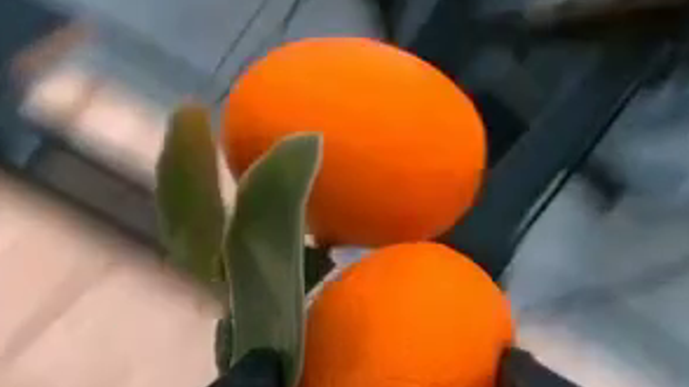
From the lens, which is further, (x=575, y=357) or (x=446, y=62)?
(x=575, y=357)

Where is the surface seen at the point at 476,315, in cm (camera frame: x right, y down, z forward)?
(1.8, 1.6, 10.1)

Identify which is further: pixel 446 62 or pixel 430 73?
pixel 446 62

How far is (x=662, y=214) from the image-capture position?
3339mm

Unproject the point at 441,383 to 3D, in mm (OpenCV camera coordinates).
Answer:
(12, 24, 95)

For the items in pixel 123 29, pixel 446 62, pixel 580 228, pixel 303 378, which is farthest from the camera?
pixel 580 228

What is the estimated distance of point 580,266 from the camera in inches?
105.69

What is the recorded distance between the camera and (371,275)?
0.339ft

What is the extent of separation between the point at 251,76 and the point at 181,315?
0.48 metres

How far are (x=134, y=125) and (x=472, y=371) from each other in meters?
0.66

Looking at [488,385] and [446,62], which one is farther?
[446,62]

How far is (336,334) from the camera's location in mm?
99

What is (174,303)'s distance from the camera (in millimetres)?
572

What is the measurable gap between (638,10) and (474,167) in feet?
0.57

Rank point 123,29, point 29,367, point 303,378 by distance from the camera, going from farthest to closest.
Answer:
point 123,29
point 29,367
point 303,378

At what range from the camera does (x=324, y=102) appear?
4.18 inches

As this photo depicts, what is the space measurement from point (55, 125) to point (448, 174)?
0.59 m

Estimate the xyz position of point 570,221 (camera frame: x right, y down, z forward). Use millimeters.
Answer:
(853, 112, 2918)

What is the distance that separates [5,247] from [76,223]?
62mm

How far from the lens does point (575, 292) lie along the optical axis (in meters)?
2.55

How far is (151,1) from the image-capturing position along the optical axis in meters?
2.74

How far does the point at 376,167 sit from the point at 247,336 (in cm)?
2.9

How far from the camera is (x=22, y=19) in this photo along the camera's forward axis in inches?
89.71
